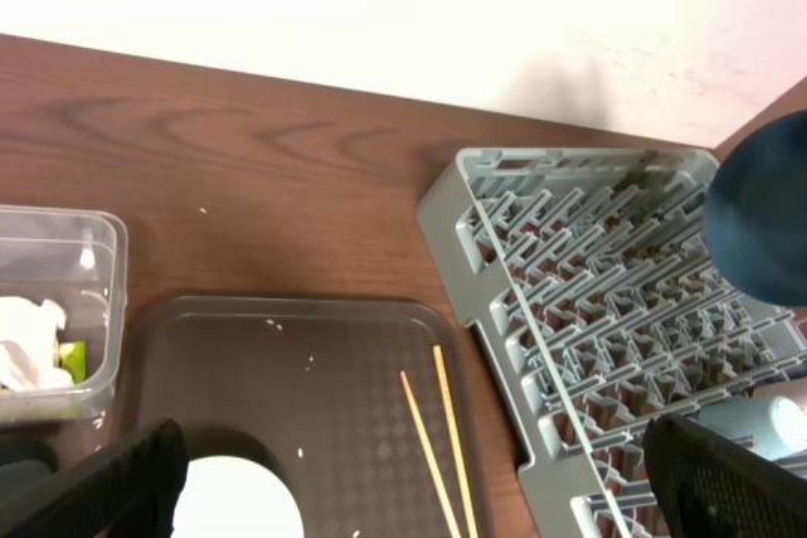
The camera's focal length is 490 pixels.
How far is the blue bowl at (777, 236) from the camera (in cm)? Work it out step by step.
True span ≈ 16.2 cm
Edge pixels: (796, 114), (798, 305)
Span in the image = √((798 - 796)² + (305 - 114)²) = 191 px
Depth = focal length × true span / span in the image = 490 × 16.2 / 191 = 41.6 cm
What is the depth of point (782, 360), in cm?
66.2
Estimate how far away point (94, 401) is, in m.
0.345
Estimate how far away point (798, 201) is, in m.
0.407
